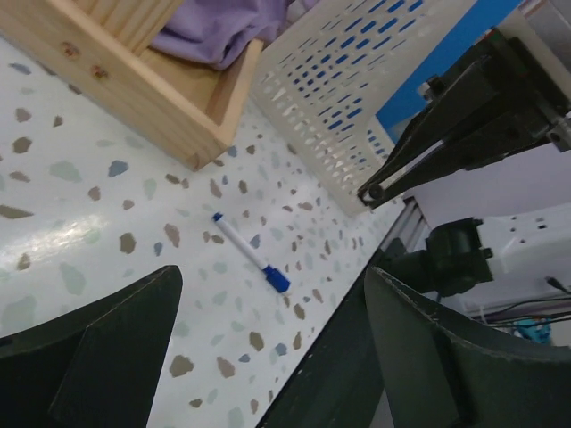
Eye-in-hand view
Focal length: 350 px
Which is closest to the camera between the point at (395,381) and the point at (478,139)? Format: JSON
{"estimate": "point at (395,381)"}
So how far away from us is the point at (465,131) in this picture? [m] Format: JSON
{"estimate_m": 0.215}
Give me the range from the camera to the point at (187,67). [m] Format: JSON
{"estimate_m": 0.363}
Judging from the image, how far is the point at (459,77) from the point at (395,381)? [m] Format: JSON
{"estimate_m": 0.173}
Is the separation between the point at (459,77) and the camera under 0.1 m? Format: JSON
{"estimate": false}
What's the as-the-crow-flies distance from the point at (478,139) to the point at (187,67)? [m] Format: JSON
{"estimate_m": 0.292}
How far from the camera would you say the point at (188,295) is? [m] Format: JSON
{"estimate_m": 0.277}
